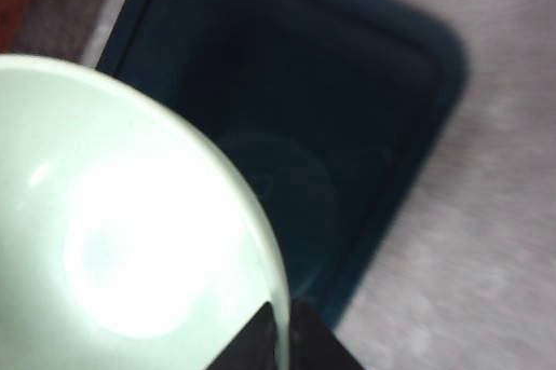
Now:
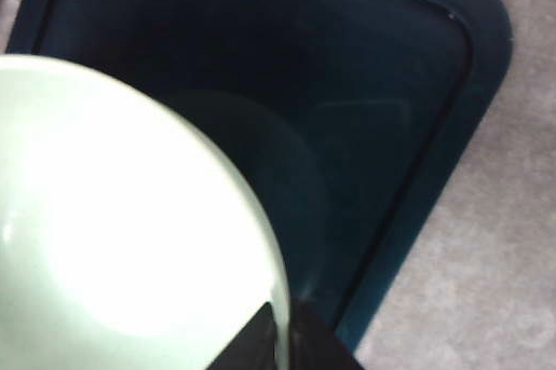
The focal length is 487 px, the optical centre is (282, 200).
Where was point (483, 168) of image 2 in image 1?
[446, 161]
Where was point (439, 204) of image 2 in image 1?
[413, 185]
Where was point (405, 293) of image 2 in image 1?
[390, 255]
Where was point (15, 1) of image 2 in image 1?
[107, 28]
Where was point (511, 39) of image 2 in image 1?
[467, 66]
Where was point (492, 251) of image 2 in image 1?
[456, 223]
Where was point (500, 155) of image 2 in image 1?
[461, 151]
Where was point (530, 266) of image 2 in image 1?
[484, 235]
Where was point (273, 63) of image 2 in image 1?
[296, 79]
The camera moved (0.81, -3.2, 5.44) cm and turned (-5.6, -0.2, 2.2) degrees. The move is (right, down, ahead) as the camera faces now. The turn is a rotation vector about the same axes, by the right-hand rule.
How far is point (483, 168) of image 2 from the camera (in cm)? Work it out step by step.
Match in image 1: (446, 161)
Lens distortion: small
Corrected for the turn = (446, 161) rotated by (5.6, 0.2, -2.2) degrees = (448, 106)
Parallax in y = 106 - 168 = -62 px
Pixels from centre = 106 - 200 = -94 px
Depth = (focal length * move down - pixels from centre * move ahead) / parallax = (487 * (-3.2) - (-94) * 5.44) / (-62) = (-1558.4 - (-511.36)) / (-62) = -1047.04 / (-62) = 16.9 cm
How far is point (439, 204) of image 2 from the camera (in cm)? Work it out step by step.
Match in image 1: (413, 185)
Lens distortion: small
Corrected for the turn = (413, 185) rotated by (5.6, 0.2, -2.2) degrees = (414, 132)
Parallax in y = 132 - 204 = -72 px
Pixels from centre = 132 - 200 = -68 px
Depth = (focal length * move down - pixels from centre * move ahead) / parallax = (487 * (-3.2) - (-68) * 5.44) / (-72) = (-1558.4 - (-369.92)) / (-72) = -1188.48 / (-72) = 16.5 cm
